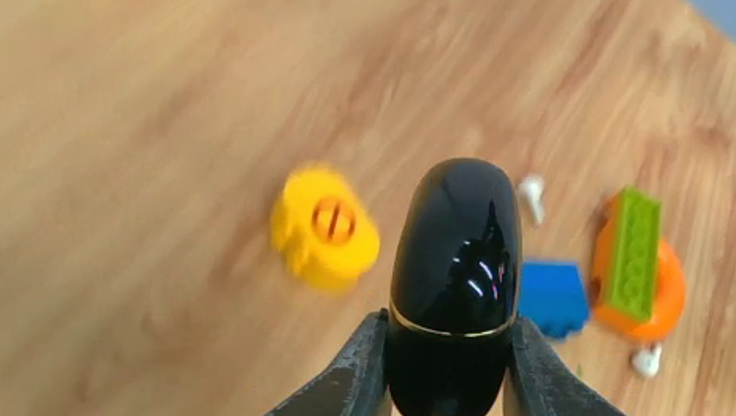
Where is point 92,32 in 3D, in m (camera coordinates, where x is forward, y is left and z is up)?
(0.405, 0.150, 0.096)

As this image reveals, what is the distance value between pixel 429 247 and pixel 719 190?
52.8cm

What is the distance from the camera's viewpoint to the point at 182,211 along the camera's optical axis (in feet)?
1.224

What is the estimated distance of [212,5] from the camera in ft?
1.464

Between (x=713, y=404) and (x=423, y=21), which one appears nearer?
(x=713, y=404)

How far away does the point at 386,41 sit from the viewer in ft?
1.601

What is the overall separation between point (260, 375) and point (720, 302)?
35.7 cm

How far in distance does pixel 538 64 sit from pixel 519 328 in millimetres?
446

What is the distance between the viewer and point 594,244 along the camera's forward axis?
471mm

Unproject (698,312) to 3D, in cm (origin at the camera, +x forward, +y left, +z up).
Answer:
(48.0, -24.7, -7.8)

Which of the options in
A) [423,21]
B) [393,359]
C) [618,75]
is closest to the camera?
[393,359]

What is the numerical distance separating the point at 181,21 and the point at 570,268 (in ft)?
0.910

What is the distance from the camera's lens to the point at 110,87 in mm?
392

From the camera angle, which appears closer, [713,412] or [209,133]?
[209,133]

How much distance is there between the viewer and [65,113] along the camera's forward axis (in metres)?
0.376

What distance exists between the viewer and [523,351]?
4.70 inches

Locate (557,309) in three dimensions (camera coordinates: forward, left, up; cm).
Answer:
(39.1, -11.2, -6.0)

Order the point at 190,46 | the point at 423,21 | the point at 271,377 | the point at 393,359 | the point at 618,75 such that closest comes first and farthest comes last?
the point at 393,359
the point at 271,377
the point at 190,46
the point at 423,21
the point at 618,75

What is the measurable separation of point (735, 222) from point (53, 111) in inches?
19.80

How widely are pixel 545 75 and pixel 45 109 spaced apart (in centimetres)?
35.1

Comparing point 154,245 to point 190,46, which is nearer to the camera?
point 154,245

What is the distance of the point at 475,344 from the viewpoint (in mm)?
116

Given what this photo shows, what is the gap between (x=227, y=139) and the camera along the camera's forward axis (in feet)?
1.324
